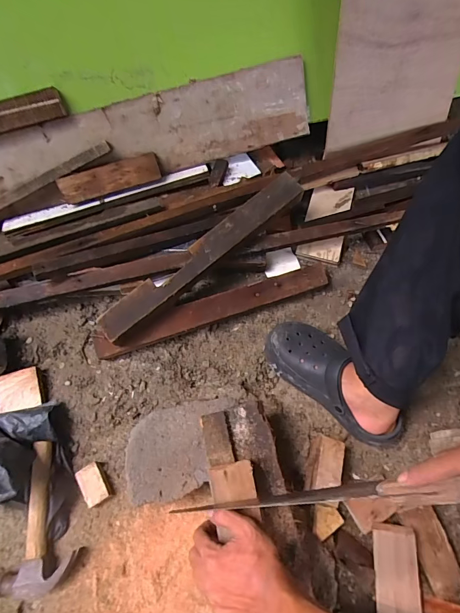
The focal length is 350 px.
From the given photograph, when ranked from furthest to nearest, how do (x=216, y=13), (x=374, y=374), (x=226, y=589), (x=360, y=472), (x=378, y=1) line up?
1. (x=216, y=13)
2. (x=378, y=1)
3. (x=360, y=472)
4. (x=374, y=374)
5. (x=226, y=589)

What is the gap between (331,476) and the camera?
55.1 centimetres

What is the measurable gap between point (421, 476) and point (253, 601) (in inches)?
9.78

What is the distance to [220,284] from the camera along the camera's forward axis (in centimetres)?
77.7

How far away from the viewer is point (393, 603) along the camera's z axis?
1.647ft

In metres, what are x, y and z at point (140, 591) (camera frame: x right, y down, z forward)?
(-0.136, 0.435, 0.533)

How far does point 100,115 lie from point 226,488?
2.538 feet

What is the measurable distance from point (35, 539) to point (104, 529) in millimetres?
101

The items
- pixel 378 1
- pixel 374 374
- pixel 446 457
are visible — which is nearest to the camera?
pixel 446 457

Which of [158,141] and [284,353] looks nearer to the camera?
[284,353]

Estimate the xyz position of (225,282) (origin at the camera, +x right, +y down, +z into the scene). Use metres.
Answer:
(-0.010, -0.054, 0.778)

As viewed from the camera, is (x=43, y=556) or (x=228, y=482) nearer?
(x=228, y=482)

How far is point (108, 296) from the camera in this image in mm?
756

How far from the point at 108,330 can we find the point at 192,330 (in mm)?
172

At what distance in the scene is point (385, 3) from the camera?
723 millimetres

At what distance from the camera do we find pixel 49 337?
72.2 cm

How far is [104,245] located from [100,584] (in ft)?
1.903

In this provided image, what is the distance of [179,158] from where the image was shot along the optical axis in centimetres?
83.7

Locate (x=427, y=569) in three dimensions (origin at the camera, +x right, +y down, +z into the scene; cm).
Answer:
(30.3, 40.2, 53.5)

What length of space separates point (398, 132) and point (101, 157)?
0.743 m

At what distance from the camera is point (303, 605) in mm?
324

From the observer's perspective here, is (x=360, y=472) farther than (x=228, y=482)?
Yes

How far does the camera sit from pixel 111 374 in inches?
27.29
